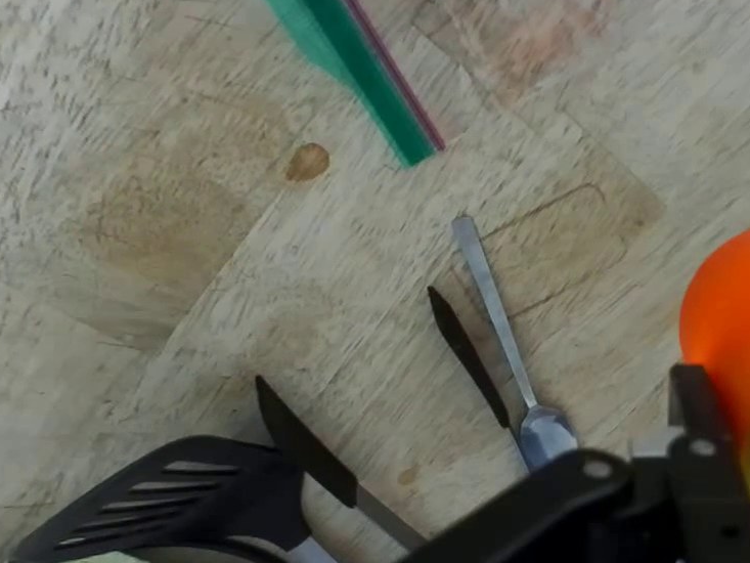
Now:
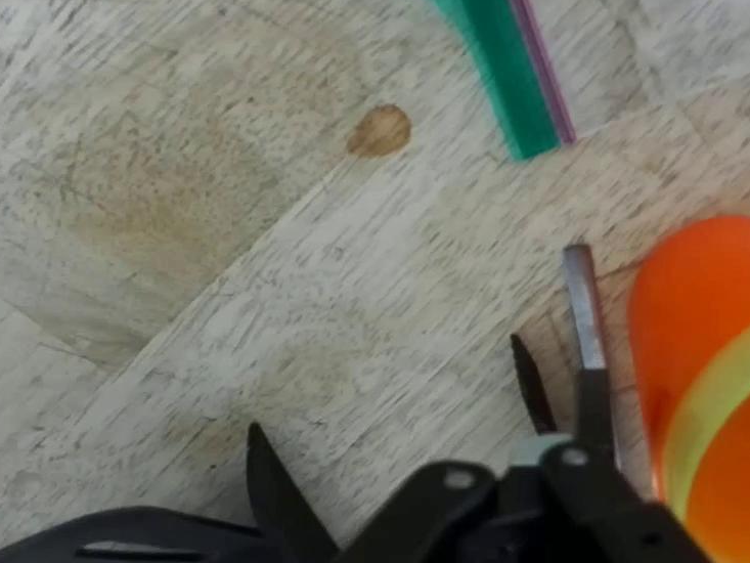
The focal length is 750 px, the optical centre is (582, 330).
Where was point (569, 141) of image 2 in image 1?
[441, 148]
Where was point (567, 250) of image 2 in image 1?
[455, 222]
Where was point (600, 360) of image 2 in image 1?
[495, 295]
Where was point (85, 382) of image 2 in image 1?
[134, 364]
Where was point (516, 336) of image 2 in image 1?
[431, 287]
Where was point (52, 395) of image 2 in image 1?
[113, 376]
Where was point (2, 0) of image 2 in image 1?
[36, 116]
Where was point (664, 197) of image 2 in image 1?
[516, 175]
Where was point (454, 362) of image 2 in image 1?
[392, 312]
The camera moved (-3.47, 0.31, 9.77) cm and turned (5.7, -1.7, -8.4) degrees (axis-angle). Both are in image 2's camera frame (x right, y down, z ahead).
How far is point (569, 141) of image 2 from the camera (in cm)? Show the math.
In image 1: (441, 148)
Lens distortion: small
Without the rotation = (441, 148) rotated by (-5.7, 1.7, 8.4) degrees = (488, 209)
Shift in x = 488 − 569 = -81 px
Pixels from centre = 488 − 582 = -94 px
Depth = (focal length × move right − pixels from centre × move ahead) / shift = (750 × (-3.47) − (-94) × 9.77) / (-81) = (-2602.5 − (-918.38)) / (-81) = -1684.12 / (-81) = 20.8 cm
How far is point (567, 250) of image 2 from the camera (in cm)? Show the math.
In image 1: (455, 222)
Lens distortion: small
Without the rotation = (455, 222) rotated by (-5.7, 1.7, 8.4) degrees = (490, 282)
Shift in x = 490 − 567 = -77 px
Pixels from centre = 490 − 582 = -92 px
Depth = (focal length × move right − pixels from centre × move ahead) / shift = (750 × (-3.47) − (-92) × 9.77) / (-77) = (-2602.5 − (-898.84)) / (-77) = -1703.66 / (-77) = 22.1 cm
